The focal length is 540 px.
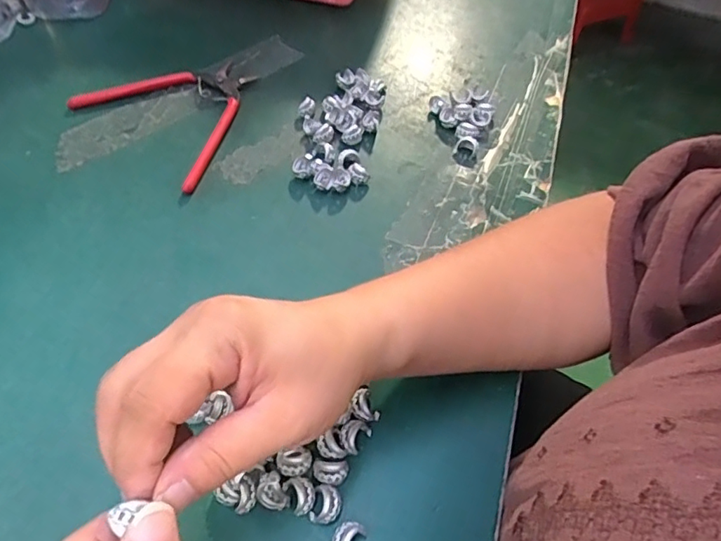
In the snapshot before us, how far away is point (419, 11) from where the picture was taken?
0.542 metres

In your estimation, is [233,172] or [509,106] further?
[509,106]

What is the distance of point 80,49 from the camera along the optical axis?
1.598 feet

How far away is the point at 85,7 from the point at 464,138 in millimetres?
378

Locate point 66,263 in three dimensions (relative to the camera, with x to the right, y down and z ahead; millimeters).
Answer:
(-190, -5, 352)

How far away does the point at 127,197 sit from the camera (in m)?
0.387

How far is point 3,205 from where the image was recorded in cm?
37.7

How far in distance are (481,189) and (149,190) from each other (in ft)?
0.798

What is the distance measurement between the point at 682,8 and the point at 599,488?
7.198ft

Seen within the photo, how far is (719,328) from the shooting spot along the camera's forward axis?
0.226 metres

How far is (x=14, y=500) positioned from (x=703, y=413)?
30.8 centimetres

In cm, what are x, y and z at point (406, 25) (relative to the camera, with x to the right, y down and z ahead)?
(4.4, -23.7, 52.6)

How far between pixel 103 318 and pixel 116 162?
13.8 centimetres

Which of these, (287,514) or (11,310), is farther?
(11,310)

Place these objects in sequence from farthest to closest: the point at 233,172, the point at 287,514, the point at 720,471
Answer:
the point at 233,172 > the point at 287,514 > the point at 720,471

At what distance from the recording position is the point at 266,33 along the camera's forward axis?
19.96 inches

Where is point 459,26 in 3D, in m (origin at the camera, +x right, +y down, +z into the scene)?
(0.097, -0.239, 0.532)

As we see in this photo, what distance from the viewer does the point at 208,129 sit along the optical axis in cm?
42.8

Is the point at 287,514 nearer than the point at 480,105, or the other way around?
the point at 287,514

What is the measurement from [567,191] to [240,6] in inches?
45.92

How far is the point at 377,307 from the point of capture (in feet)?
0.804

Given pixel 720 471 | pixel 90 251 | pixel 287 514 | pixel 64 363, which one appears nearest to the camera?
pixel 720 471

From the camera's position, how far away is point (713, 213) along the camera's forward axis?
0.832 ft
